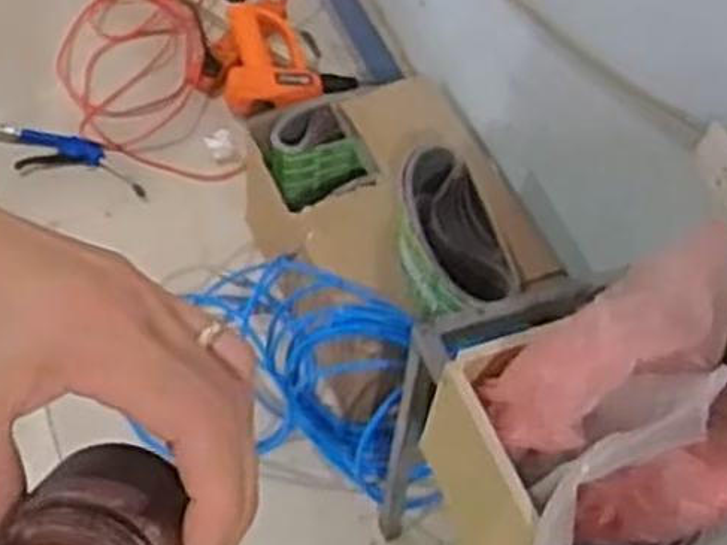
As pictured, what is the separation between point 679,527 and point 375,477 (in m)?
0.75

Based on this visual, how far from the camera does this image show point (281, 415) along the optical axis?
56.35 inches

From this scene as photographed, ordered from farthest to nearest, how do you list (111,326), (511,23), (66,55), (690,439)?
(66,55)
(511,23)
(690,439)
(111,326)

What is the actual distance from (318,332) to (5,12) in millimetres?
1055

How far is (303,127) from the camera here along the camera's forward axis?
1.54 m

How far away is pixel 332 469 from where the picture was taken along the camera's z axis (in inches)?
56.58

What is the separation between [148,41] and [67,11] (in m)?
0.19

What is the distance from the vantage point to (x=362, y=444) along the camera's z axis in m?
1.44

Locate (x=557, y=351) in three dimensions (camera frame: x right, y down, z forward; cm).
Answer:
(13.5, 5.5, 77.2)

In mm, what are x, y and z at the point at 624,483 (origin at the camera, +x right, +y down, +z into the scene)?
(179, 145, 761)

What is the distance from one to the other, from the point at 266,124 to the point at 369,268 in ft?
0.95

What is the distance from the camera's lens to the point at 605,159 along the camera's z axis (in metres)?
1.37

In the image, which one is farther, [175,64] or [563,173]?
[175,64]

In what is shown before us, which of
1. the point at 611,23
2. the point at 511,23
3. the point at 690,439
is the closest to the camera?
the point at 690,439

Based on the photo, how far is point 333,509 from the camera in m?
1.41

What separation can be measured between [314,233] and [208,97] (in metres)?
0.40

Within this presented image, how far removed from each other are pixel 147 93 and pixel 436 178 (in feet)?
2.08

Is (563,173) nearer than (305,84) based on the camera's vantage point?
Yes

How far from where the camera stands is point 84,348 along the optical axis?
1.038 feet

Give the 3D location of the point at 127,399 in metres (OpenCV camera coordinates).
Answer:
(-0.069, 0.037, 0.318)

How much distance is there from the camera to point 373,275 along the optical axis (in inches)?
56.76

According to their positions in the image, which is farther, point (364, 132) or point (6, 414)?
point (364, 132)

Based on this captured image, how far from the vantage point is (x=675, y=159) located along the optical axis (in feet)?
4.15
